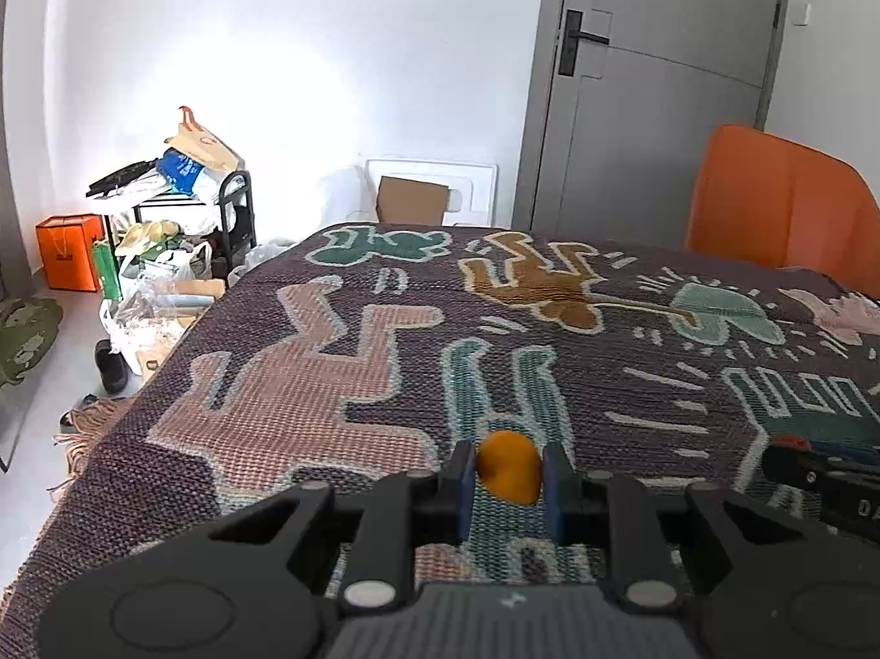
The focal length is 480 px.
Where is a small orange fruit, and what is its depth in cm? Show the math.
Pixel: (509, 467)
Endpoints: (509, 430), (509, 503)
Size in the image = 503 - 430 = 73 px
Real size ≈ 2.1 cm
Depth = focal length × real size / size in the image = 480 × 2.1 / 73 = 13.8 cm
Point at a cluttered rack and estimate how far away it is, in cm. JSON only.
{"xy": [174, 200], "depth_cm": 137.6}
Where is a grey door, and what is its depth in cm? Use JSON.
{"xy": [666, 70], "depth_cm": 142.5}
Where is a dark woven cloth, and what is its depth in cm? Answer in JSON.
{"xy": [582, 348], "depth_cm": 32.0}
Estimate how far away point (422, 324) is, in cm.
32.8
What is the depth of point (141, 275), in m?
1.230
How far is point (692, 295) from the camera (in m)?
0.408
